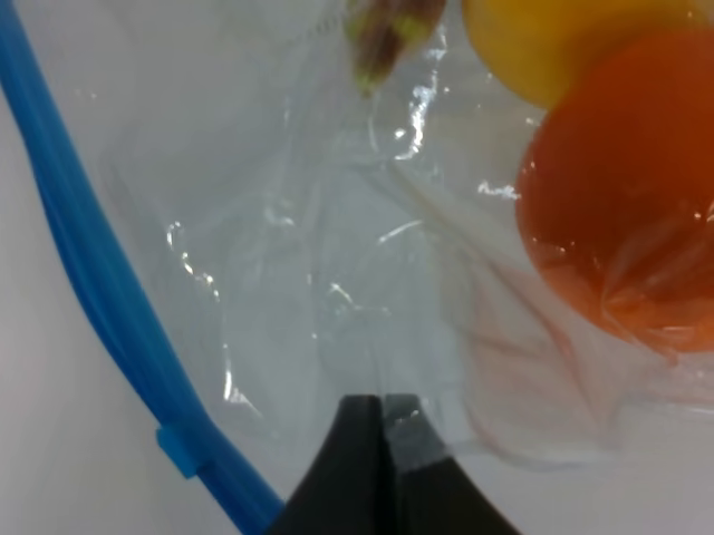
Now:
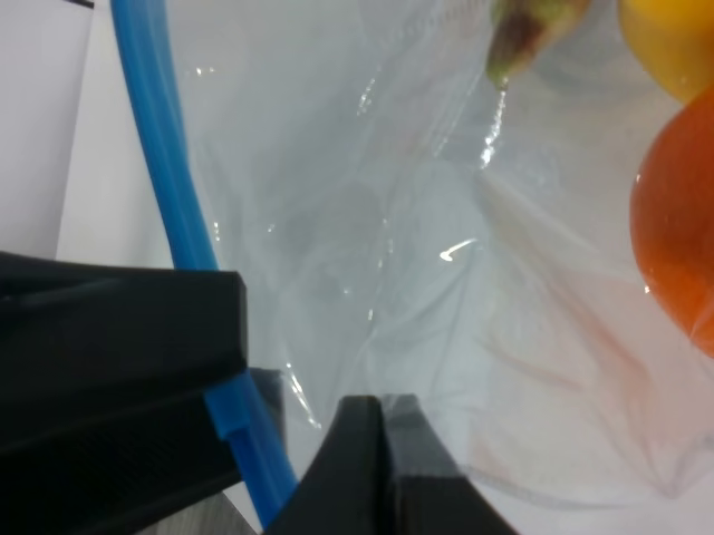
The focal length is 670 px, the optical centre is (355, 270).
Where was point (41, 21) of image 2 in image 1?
out of view
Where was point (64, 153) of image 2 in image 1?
out of view
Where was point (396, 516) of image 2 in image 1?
on the gripper
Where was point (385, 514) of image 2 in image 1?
on the gripper
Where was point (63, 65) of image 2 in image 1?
out of view
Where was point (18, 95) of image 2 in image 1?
out of view
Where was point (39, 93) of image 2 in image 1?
out of view
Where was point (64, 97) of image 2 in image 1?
out of view
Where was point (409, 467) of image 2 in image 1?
on the gripper
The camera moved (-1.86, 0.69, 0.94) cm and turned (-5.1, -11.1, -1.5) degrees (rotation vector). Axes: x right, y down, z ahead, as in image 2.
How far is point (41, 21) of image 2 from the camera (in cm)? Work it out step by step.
In image 1: out of view, so can't triangulate
Estimated depth ≈ 59.5 cm
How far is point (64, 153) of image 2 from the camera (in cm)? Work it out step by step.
In image 1: out of view, so can't triangulate
Estimated depth ≈ 61.9 cm
